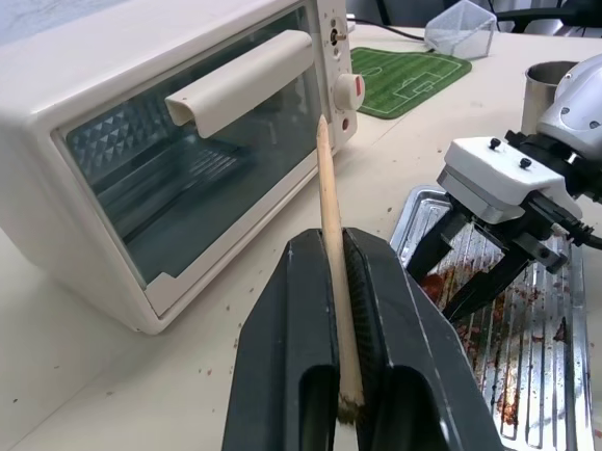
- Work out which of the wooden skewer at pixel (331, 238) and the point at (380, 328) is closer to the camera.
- the point at (380, 328)
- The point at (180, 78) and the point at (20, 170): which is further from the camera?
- the point at (180, 78)
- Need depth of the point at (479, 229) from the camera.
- 10.2in
